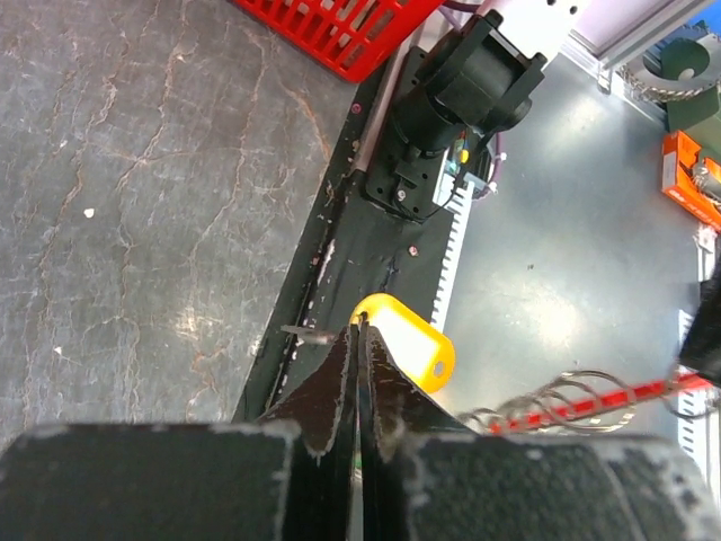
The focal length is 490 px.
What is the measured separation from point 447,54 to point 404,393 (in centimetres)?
34.2

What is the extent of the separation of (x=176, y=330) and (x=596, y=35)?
676mm

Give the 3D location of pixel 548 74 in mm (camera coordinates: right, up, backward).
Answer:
(244, 255, -629)

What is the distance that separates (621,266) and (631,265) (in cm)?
2.1

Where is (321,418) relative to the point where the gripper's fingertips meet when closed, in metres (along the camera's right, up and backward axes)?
(-0.006, -0.005, 0.071)

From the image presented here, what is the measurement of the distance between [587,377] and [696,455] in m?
0.187

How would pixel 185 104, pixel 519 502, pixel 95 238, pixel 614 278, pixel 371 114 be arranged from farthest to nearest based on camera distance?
pixel 614 278 > pixel 371 114 > pixel 185 104 > pixel 95 238 > pixel 519 502

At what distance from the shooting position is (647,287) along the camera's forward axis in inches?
23.70

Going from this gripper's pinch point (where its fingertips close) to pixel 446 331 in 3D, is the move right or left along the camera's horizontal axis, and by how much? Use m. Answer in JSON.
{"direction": "right", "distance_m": 0.081}

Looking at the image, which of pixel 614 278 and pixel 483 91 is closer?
pixel 483 91

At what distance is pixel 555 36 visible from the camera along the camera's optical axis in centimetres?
35.4

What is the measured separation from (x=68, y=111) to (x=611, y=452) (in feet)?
1.392

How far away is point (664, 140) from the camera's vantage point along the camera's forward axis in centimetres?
70.6

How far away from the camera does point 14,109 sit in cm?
34.5

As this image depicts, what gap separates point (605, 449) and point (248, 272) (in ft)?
1.222

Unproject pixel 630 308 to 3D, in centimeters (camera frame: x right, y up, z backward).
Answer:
(32.3, -4.5, -57.7)

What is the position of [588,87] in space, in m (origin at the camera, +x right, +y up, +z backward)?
(0.313, 0.252, -0.661)

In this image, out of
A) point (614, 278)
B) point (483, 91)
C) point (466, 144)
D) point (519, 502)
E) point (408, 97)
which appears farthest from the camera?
point (614, 278)

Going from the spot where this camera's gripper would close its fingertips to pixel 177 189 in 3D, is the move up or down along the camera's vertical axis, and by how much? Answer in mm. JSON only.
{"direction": "up", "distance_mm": 82}

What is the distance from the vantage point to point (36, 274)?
1.066 ft

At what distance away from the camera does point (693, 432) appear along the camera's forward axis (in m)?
0.570

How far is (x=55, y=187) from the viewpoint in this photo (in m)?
0.344

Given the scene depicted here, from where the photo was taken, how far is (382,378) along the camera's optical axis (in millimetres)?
99

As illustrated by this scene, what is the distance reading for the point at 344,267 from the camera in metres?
0.426

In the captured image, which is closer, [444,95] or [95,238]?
[95,238]

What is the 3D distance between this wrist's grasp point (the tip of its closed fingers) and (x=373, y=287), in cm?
28.3

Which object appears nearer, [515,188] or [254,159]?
[254,159]
